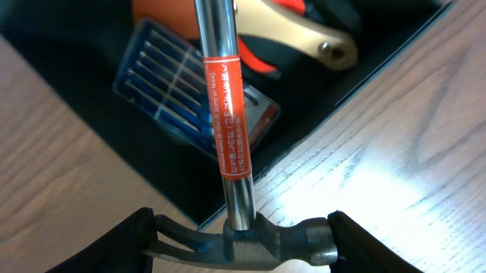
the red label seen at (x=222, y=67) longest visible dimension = 3.7 centimeters
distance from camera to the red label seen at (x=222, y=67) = 6.8 centimeters
